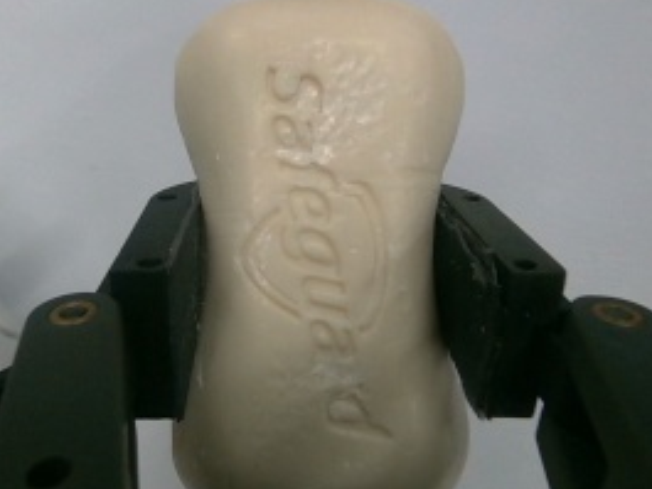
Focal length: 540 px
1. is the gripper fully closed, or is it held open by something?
held partly open by something
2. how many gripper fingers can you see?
two
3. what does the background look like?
a plain, pale grey surface
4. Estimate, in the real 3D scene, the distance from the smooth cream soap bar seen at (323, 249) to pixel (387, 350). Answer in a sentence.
The distance from the smooth cream soap bar seen at (323, 249) to pixel (387, 350) is 1.7 centimetres.
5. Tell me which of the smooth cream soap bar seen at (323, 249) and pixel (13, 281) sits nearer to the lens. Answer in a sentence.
The smooth cream soap bar seen at (323, 249) and pixel (13, 281) differ in depth, and the closer of them is the smooth cream soap bar seen at (323, 249).
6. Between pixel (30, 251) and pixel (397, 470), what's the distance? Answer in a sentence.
Taking depth into account, pixel (30, 251) and pixel (397, 470) are 17.9 centimetres apart.
